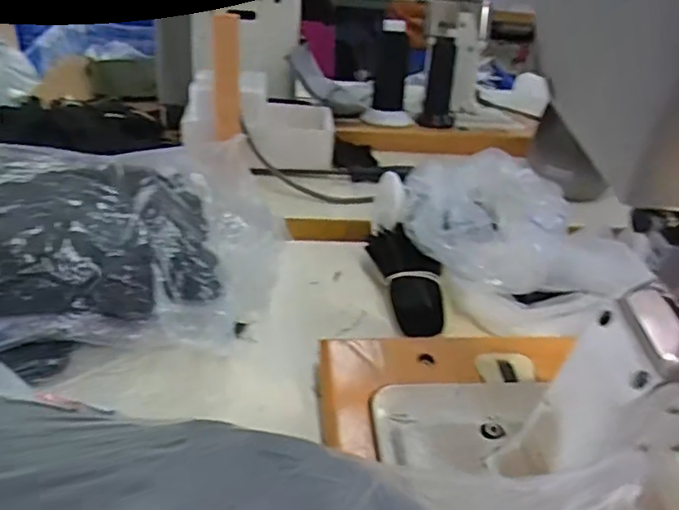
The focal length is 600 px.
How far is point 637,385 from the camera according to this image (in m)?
0.277

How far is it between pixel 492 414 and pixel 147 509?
0.246 meters

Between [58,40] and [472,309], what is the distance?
5.383ft

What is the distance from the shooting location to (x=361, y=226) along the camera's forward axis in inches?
26.14

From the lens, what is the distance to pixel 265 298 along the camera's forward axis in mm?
536

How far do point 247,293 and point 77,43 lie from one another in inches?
59.41

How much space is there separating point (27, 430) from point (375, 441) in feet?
0.699

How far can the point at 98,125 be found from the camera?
692 millimetres

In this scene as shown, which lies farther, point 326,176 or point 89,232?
point 326,176

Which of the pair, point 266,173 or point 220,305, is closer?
point 220,305

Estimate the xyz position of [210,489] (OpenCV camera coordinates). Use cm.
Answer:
(-6.5, 11.8, 30.3)

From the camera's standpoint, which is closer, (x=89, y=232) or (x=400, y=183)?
(x=89, y=232)

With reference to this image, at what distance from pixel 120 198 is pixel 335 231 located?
0.802ft

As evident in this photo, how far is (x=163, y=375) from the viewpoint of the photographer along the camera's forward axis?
449mm

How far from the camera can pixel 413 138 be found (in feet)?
2.616

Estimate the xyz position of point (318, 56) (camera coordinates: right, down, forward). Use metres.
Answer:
(-0.054, -0.514, 1.555)

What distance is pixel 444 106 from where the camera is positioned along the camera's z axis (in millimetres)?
858

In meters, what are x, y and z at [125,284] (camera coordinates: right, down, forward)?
(-0.160, 0.022, 0.449)

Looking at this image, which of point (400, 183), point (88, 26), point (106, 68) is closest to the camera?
point (400, 183)

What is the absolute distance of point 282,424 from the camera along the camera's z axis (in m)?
0.437

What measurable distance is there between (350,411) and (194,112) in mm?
430

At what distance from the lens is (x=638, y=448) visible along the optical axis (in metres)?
0.295

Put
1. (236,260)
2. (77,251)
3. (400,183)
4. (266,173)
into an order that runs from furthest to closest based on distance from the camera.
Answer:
(266,173) > (400,183) > (236,260) > (77,251)
